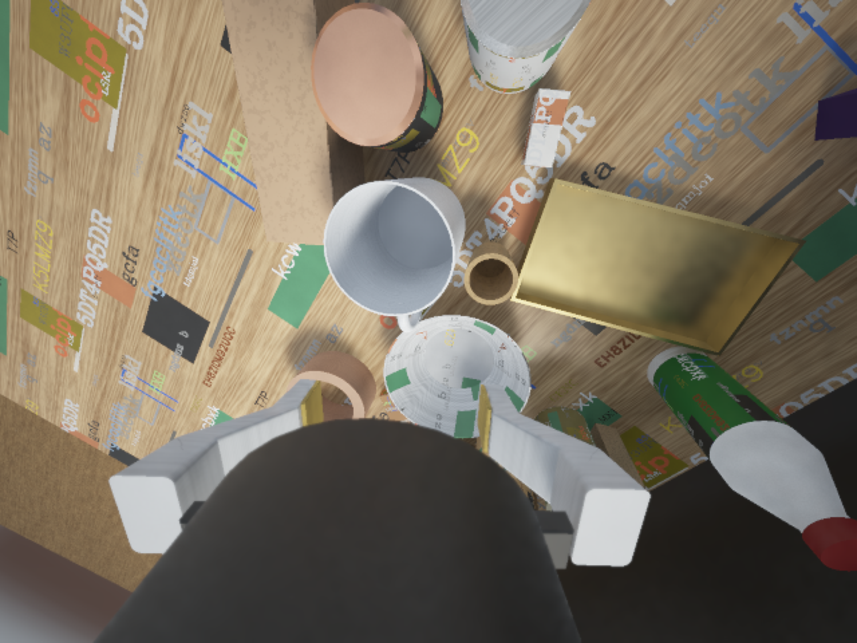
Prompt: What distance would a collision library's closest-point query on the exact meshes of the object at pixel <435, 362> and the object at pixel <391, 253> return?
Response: 0.7 centimeters.

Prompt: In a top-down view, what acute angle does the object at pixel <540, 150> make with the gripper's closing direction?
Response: 86°.

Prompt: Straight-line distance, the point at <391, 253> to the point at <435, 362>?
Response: 14.5 centimeters.

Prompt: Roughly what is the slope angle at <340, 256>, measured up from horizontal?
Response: 90°.

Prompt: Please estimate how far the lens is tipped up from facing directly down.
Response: 27°.

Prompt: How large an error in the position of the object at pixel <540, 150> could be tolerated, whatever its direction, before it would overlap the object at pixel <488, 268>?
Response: 7.3 centimeters.

